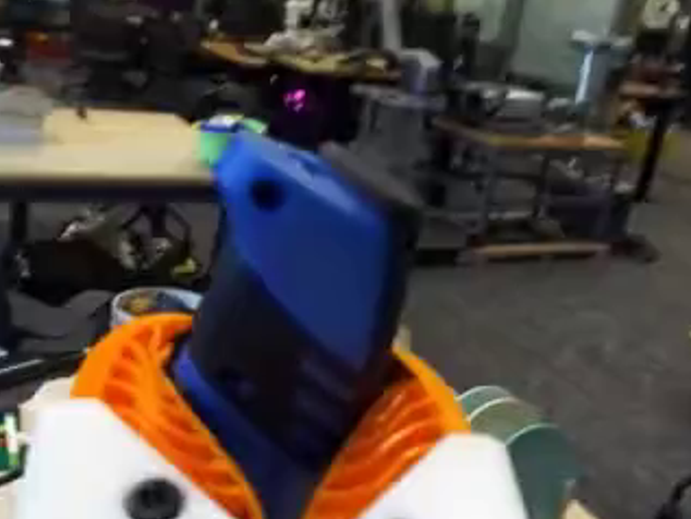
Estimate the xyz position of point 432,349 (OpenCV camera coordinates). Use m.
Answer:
(0.360, 0.382, 3.389)

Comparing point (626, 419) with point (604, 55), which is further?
point (604, 55)

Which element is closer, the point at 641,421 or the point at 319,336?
the point at 319,336

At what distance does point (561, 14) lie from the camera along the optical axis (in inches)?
247.32

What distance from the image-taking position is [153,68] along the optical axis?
15.050 feet

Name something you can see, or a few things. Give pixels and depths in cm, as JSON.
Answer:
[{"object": "screwdriver", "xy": [295, 321], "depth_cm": 16.7}]

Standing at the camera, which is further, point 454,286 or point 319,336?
point 454,286

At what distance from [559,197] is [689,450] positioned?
2476 mm

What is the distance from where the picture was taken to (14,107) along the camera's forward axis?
234.8 centimetres

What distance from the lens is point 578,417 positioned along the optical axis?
300.3 centimetres

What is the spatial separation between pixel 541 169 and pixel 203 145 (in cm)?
312.4

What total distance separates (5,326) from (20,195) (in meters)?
0.779

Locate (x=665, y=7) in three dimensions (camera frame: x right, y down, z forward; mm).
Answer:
(2465, -1951, 6522)

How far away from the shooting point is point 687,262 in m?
5.195

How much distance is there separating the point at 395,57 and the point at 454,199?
1.106 m

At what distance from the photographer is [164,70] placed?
457.1 cm

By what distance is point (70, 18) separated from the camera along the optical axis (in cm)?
469.7

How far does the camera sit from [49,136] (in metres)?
2.455
